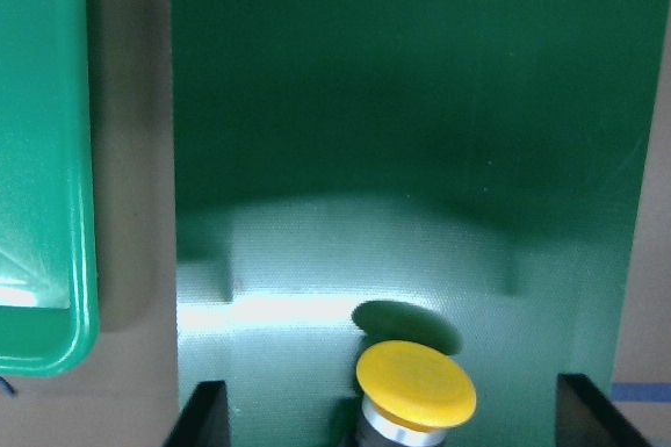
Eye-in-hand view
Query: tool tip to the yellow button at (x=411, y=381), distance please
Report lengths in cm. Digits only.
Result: 1.1
